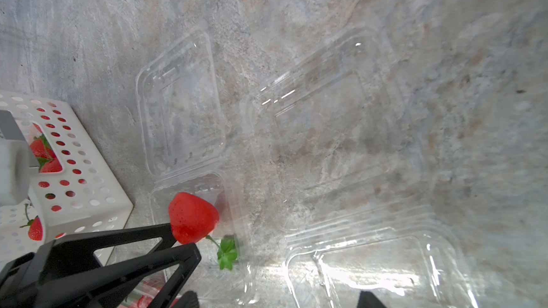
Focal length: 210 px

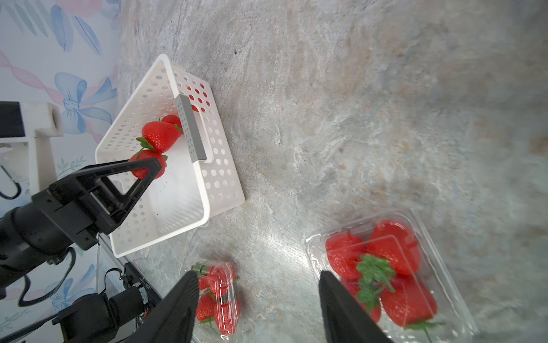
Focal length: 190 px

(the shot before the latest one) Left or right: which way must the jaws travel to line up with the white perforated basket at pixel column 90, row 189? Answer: left
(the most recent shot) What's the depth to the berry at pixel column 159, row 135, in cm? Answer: 24.9 cm
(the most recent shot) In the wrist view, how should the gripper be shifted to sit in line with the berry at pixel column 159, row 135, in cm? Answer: left 13.4 cm, then up 1.5 cm
